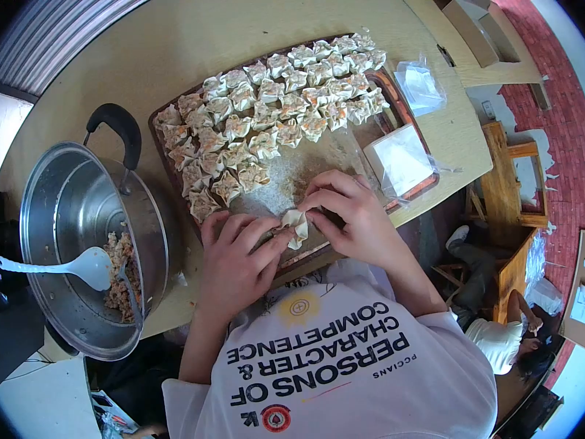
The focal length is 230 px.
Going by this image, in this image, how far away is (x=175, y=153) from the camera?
0.255 m

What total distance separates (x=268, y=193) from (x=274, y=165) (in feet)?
0.124

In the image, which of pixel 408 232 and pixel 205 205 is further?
pixel 408 232

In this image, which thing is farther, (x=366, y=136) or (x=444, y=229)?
(x=444, y=229)

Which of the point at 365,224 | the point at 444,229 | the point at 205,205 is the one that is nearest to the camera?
the point at 365,224

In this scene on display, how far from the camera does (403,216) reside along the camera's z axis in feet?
1.083

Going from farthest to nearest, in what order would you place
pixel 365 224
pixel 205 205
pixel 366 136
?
pixel 366 136 > pixel 205 205 > pixel 365 224

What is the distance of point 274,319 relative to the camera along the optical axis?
0.785 ft

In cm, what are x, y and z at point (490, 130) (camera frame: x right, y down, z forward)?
(126.4, -58.2, 91.9)

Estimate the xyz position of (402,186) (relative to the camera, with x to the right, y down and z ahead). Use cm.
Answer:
(14.9, -4.6, 27.7)

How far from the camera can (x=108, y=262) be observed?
27.4 cm

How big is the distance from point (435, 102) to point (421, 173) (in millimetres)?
179

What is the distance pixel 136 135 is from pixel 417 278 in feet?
1.230

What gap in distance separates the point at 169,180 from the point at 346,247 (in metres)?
0.248

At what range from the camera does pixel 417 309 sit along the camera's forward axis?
0.953ft

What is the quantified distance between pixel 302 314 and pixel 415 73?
433 mm

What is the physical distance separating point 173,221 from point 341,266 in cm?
26.2

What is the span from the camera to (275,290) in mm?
324

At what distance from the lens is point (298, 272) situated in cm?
32.1

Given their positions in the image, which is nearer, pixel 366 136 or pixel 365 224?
pixel 365 224

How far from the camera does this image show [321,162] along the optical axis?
0.293 m

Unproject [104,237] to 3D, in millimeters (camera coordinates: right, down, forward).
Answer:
(-313, 28, 274)

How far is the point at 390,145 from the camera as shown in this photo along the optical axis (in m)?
0.267
